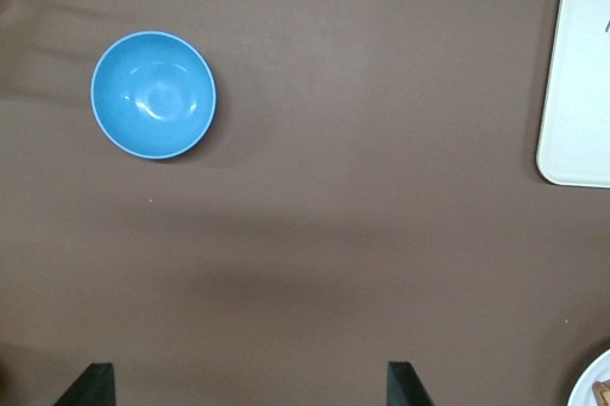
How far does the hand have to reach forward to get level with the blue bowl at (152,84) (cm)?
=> 37.7
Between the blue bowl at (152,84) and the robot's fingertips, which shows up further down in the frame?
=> the robot's fingertips
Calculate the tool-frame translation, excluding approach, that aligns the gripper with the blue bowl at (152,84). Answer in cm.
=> 13.9 to the left / 15.9 up
